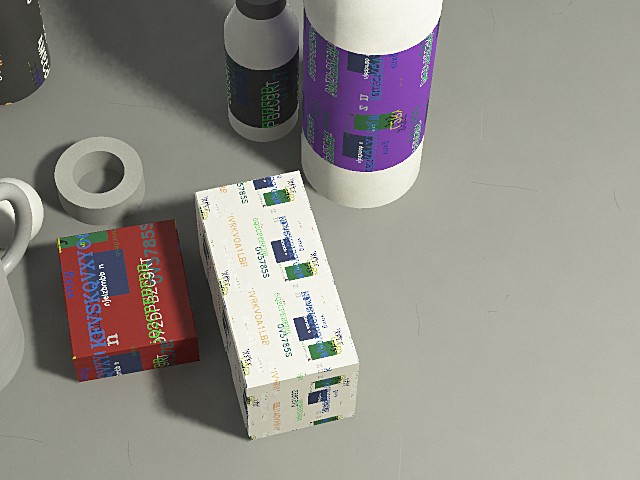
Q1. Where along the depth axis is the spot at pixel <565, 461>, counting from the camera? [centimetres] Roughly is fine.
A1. 82cm

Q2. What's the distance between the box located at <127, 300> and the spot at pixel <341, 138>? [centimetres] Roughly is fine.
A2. 16cm

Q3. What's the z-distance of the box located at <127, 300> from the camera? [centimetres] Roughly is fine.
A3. 83cm

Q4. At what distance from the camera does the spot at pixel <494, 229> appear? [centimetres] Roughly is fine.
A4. 90cm

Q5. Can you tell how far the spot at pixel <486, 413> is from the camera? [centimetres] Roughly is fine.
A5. 83cm

